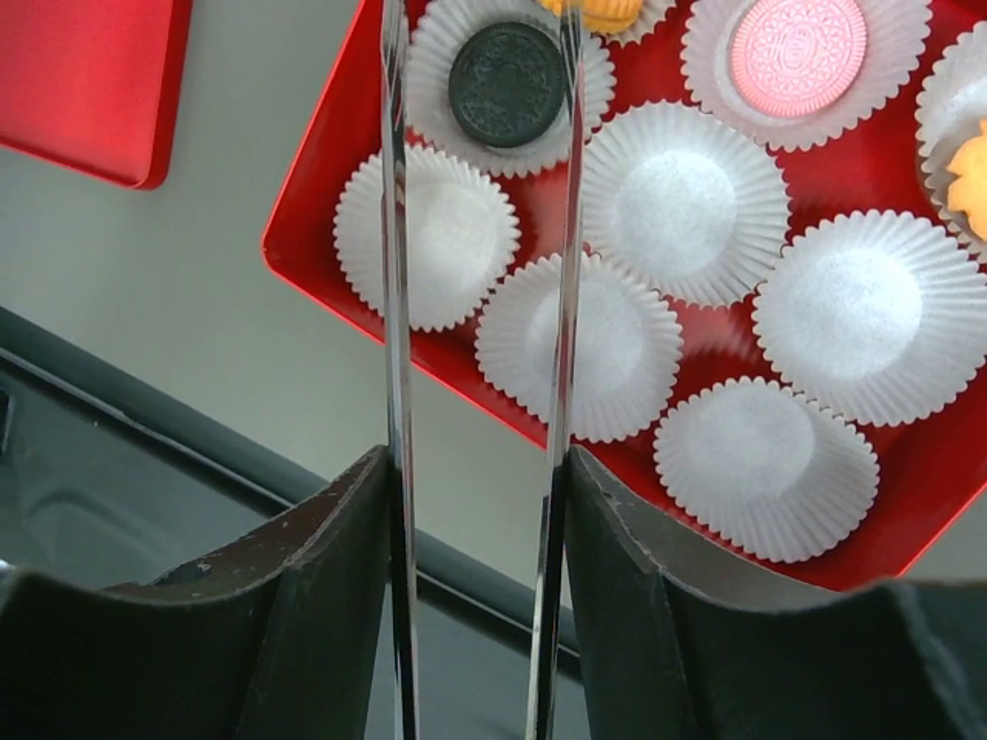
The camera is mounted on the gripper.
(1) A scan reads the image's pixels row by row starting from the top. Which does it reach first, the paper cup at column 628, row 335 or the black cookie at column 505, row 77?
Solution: the black cookie
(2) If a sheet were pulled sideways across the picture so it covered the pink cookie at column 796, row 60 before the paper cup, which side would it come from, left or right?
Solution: right
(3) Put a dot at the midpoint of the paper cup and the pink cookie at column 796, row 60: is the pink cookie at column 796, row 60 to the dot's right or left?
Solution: right
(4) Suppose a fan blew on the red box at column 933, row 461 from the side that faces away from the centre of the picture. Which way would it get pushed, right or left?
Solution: left
